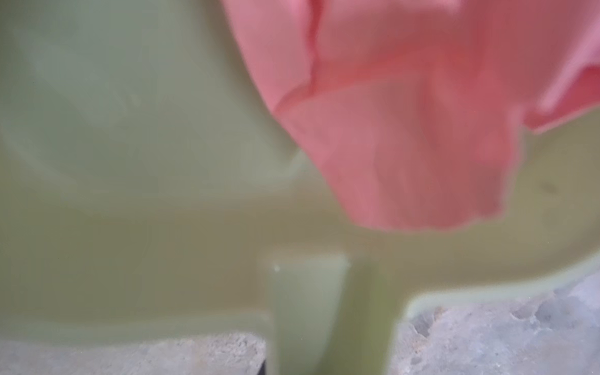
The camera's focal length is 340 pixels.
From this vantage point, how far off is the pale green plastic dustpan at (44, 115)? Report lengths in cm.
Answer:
I'd say 6.7 cm.
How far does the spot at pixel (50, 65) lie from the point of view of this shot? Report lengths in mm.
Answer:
Roughly 62 mm from the viewpoint.
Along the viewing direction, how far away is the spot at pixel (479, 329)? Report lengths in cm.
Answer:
Depth: 13.0 cm.
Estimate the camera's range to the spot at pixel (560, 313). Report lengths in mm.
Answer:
About 131 mm from the camera.
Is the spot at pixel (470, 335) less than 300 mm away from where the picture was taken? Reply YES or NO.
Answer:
YES
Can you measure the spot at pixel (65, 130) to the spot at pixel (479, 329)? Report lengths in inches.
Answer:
Approximately 5.7 in.
